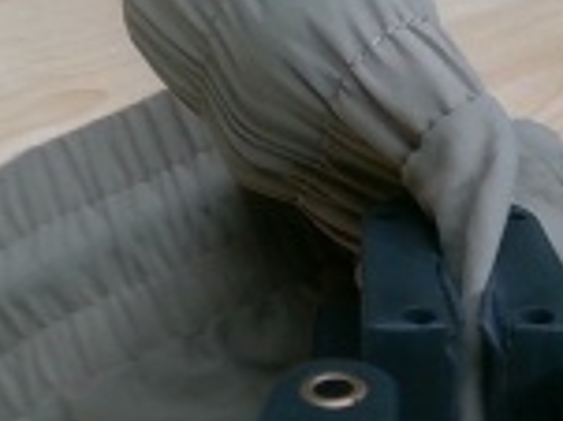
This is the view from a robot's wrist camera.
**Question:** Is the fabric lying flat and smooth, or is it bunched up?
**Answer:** It is bunched up, with lots of gathers and folds.

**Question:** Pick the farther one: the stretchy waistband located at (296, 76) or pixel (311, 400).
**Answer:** the stretchy waistband located at (296, 76)

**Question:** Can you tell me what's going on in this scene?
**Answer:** A dark blue gripper is holding a fold of grey, elasticated fabric between its jaws. More of the gathered fabric spreads out to the left, and a pale wood-grain surface shows behind it.

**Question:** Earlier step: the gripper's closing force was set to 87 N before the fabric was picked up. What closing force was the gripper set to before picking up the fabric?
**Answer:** 87 N

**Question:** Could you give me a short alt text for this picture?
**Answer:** A dark blue gripper pinching gathered grey fabric above a pale wooden surface.

